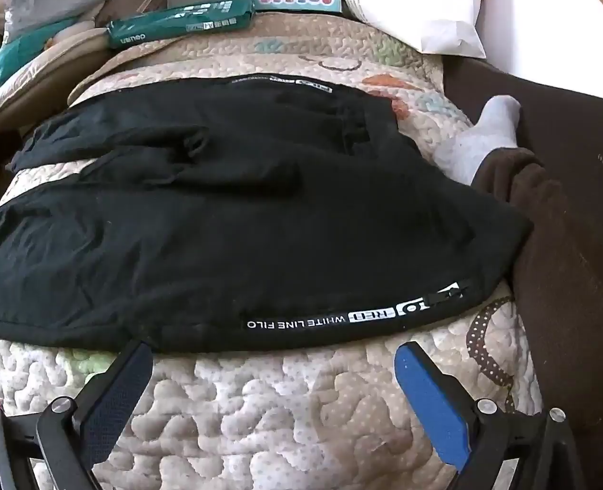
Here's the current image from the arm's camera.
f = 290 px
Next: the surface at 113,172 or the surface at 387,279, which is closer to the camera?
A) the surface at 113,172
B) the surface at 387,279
B
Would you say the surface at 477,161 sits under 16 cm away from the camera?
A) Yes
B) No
B
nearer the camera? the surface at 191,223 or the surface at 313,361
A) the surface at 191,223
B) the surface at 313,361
B
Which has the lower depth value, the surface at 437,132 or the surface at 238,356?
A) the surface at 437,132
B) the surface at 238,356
B
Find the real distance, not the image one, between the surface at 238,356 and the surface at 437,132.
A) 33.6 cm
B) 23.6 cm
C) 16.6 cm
A
